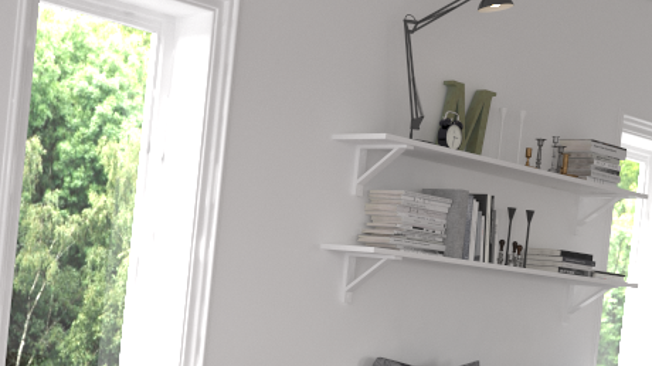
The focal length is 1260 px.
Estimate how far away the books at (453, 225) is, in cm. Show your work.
Edges: (440, 188), (465, 259)
Physical size: about 29.7 cm
Size in pixels = sqrt((465 - 440)^2 + (259 - 188)^2) = 75 px
Distance from the camera = focal length * physical size / size in pixels = 1260 * 29.7 / 75 = 499.0 cm
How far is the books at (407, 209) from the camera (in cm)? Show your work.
Edges: (365, 211), (447, 211)
Physical size: about 32.1 cm
Size in pixels = 447 - 365 = 82 px
Distance from the camera = focal length * physical size / size in pixels = 1260 * 32.1 / 82 = 493.2 cm
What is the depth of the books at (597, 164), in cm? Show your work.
Edges: (568, 163), (620, 164)
Physical size: about 23.6 cm
Size in pixels = sqrt((620 - 568)^2 + (164 - 163)^2) = 52 px
Distance from the camera = focal length * physical size / size in pixels = 1260 * 23.6 / 52 = 571.8 cm
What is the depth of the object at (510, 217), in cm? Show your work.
Edges: (512, 206), (506, 264)
Physical size: about 24.7 cm
Size in pixels = sqrt((512 - 506)^2 + (264 - 206)^2) = 58 px
Distance from the camera = focal length * physical size / size in pixels = 1260 * 24.7 / 58 = 536.6 cm
